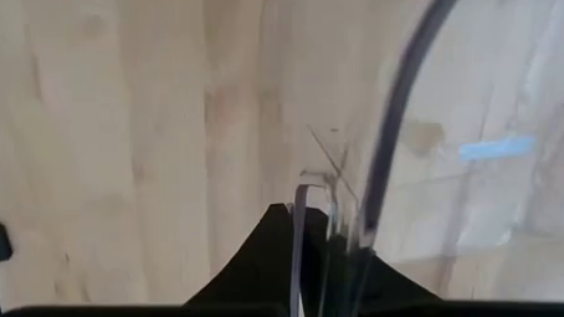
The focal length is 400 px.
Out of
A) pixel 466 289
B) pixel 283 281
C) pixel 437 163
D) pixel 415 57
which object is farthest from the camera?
pixel 466 289

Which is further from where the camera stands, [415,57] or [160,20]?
[415,57]

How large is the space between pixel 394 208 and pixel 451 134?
0.063 metres

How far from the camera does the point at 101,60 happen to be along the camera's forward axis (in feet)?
0.728

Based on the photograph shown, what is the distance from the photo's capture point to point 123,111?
0.775 ft

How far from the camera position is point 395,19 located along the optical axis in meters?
0.238

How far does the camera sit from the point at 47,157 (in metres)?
0.240

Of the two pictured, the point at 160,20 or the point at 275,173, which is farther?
the point at 275,173

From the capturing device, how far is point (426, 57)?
0.250 m

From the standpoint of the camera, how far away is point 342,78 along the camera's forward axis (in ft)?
0.810

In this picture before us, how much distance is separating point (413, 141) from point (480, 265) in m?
0.134

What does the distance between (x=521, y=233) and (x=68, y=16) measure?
0.348 metres

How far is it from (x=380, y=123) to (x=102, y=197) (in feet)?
0.612

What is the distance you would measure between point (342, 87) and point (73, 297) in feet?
0.789

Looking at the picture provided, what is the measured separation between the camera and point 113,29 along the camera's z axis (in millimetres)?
216

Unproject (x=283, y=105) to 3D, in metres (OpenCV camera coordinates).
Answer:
(0.001, -0.033, 0.248)

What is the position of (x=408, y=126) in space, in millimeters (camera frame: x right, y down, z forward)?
(82, -21, 267)

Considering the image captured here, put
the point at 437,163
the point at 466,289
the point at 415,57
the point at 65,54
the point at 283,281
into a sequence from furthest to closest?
the point at 466,289 → the point at 437,163 → the point at 415,57 → the point at 65,54 → the point at 283,281

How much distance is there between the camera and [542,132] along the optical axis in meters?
0.286

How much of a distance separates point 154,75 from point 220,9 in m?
0.054

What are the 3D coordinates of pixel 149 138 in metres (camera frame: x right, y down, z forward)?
(-0.082, -0.012, 0.246)

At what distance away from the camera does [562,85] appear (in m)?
0.274

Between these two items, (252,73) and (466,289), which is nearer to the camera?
(252,73)
